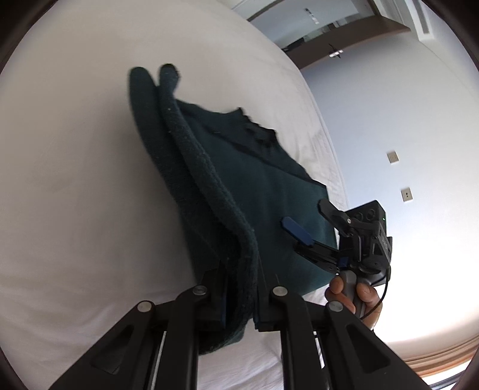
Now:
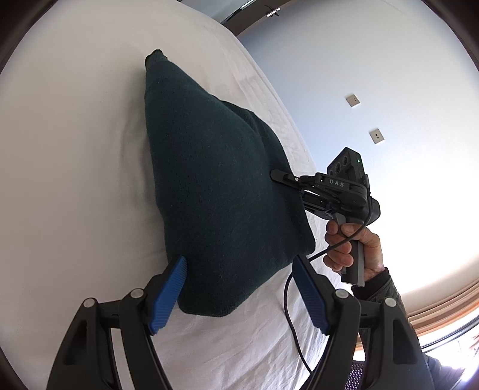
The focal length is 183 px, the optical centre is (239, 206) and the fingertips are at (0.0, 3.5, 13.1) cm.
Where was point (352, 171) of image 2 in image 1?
[376, 229]
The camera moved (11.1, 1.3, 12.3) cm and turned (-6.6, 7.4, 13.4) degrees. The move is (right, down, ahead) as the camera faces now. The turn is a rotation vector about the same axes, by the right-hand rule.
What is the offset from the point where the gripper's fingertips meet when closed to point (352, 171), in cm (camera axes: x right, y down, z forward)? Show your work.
In image 1: (376, 229)
Lens distortion: too large to triangulate
Depth ≈ 24.3 cm
Right of the camera ≈ 17.6 cm
Down from the camera ≈ -5.5 cm
From the fingertips = (right, down, depth) − fingertips = (17.6, -5.5, 24.3) − (0.0, 3.5, 13.1) = (17.6, -9.0, 11.2) cm
Between the fingers? no
